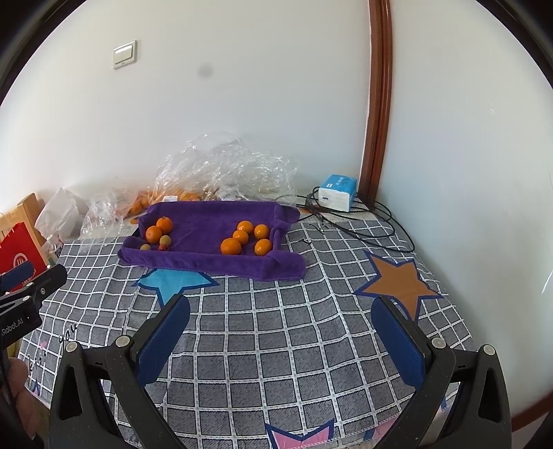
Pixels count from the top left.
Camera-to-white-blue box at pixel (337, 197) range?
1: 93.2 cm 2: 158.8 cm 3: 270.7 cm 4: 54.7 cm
4
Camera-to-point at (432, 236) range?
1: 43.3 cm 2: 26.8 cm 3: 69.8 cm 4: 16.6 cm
1
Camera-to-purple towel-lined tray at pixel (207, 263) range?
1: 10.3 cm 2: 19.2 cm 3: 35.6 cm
3
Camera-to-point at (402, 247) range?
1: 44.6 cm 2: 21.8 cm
1
